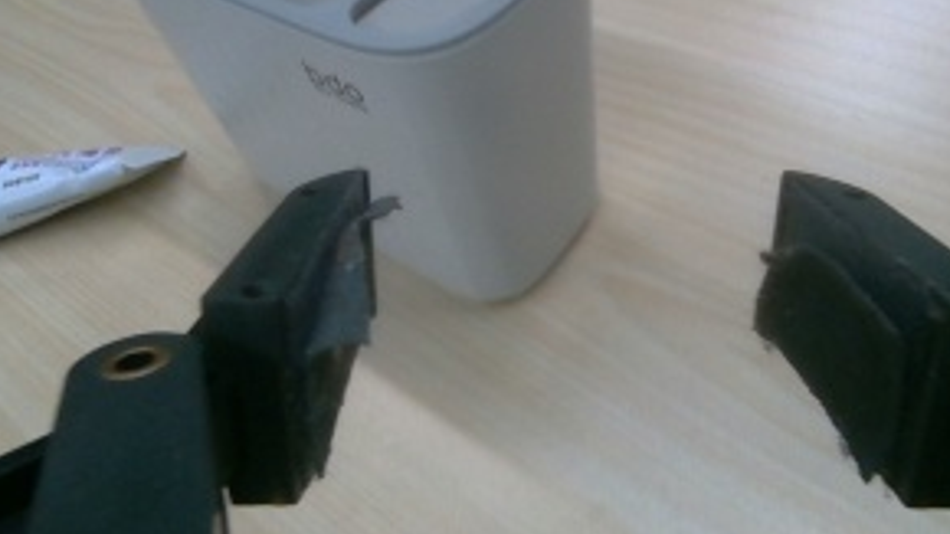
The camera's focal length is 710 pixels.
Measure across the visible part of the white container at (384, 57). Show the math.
Actual span ≈ 13.7 cm
Edge pixels: (155, 21), (589, 105)
Span in the image = √((589 − 155)² + (105 − 21)²) = 442 px
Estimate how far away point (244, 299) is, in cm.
6.7
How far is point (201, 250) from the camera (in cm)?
27.5
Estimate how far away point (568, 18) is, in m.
0.18
